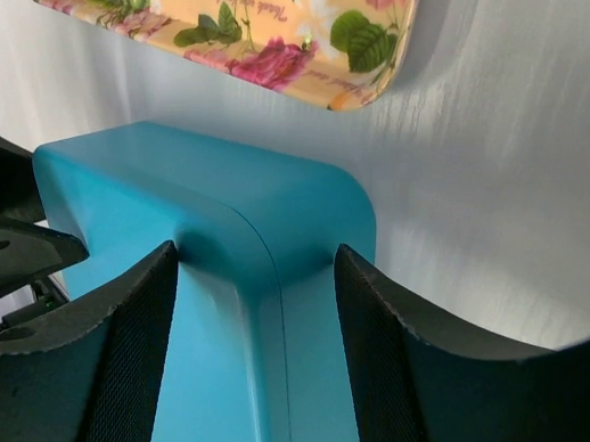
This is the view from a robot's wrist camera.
The side-to-side move that centers the gripper on the floral tray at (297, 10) is 14 millimeters to the right.
Right now, the teal box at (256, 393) is 45 millimeters from the gripper tips.
Along where the gripper points, the separation between its tips and the floral tray is 71 millimeters.
